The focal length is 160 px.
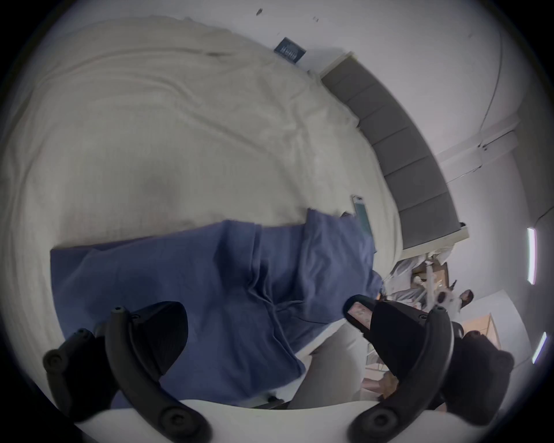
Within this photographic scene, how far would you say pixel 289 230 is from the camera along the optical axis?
8.08 inches

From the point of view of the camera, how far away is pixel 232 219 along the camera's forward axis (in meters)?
0.178

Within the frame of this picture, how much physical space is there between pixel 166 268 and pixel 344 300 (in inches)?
8.55

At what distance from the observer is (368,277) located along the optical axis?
0.247 meters

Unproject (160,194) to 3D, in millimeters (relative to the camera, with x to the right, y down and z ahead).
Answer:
(-113, -26, 132)

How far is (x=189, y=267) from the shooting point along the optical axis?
127 mm

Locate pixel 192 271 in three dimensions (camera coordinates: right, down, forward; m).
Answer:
(-0.074, 0.044, 0.128)

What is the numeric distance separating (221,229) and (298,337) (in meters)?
0.150

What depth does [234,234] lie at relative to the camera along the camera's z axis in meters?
0.158

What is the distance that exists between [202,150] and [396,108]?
2.764ft

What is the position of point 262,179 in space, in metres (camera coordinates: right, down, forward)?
(-0.021, -0.059, 0.221)

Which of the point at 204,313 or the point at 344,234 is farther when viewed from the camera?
the point at 344,234

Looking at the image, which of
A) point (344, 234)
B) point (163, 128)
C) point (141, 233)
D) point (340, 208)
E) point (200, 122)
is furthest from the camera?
point (340, 208)

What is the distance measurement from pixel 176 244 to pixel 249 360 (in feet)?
0.435

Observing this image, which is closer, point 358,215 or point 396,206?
point 358,215

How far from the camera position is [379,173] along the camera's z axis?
59.2 centimetres

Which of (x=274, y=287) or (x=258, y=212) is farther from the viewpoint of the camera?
(x=258, y=212)

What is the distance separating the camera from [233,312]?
14.1 centimetres

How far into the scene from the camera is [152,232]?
119 mm

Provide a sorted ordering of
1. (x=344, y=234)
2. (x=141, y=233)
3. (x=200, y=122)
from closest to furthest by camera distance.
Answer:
(x=141, y=233), (x=200, y=122), (x=344, y=234)

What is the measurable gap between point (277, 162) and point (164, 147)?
0.166 metres

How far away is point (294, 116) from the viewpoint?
1.084 ft

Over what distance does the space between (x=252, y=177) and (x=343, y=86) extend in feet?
3.106
